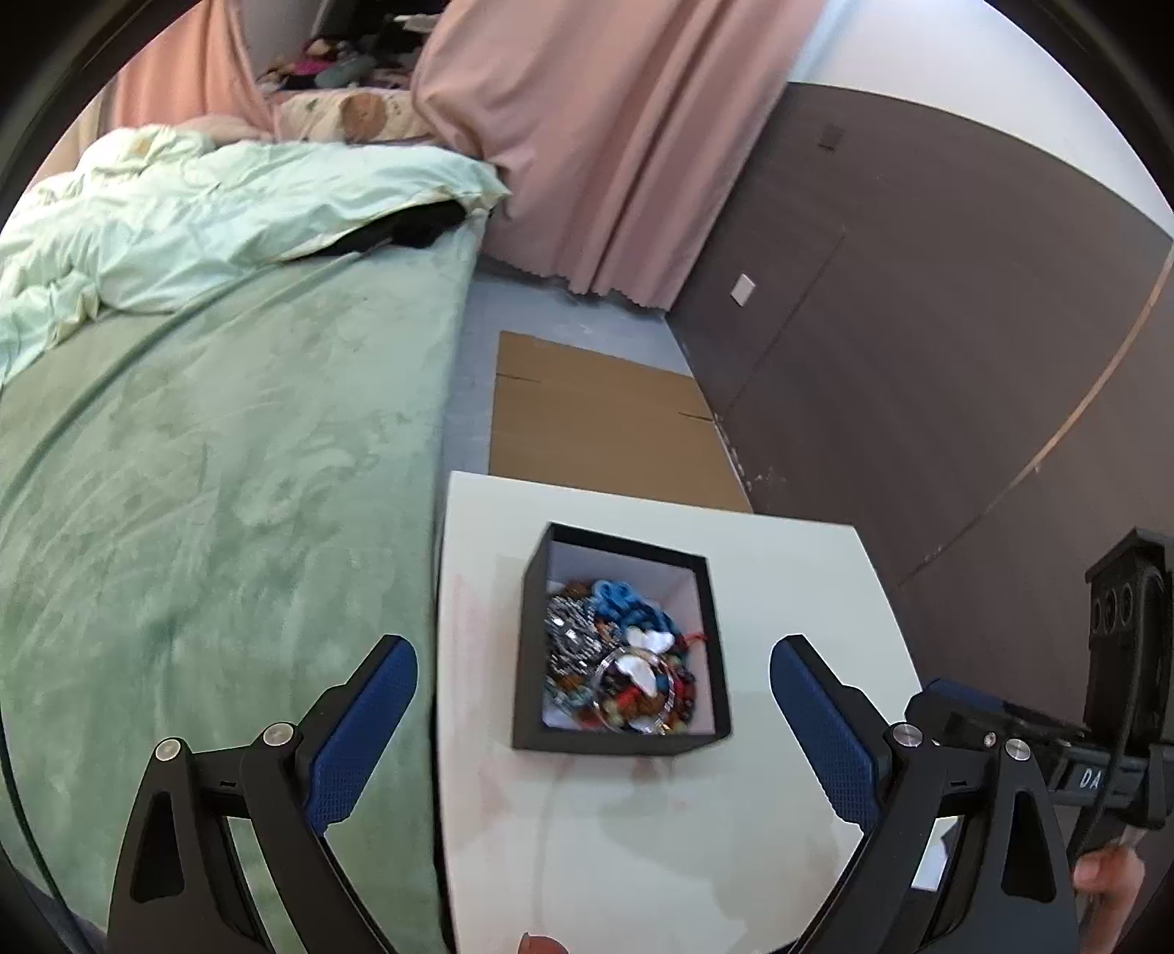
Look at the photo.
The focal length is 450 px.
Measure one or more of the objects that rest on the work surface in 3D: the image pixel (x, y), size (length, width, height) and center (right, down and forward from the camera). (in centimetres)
- black open box: [679, 582]; [12.0, 11.1, 5.8]; [1.7, 9.7, 23.9] cm

